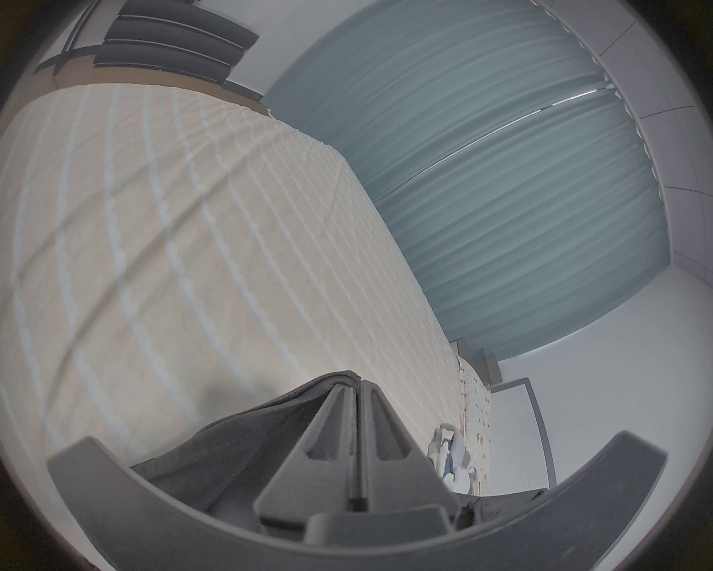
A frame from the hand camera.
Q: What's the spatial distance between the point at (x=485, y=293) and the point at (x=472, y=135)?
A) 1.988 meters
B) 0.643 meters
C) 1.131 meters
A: C
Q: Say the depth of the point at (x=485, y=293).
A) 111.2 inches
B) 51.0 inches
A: B
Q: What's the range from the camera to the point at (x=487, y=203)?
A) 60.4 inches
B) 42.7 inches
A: B
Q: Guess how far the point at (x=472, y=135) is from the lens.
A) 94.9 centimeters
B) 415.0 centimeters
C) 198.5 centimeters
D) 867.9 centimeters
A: A
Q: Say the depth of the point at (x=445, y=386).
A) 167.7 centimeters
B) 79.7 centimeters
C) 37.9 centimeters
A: B
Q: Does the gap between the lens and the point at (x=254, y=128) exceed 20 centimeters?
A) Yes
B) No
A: A
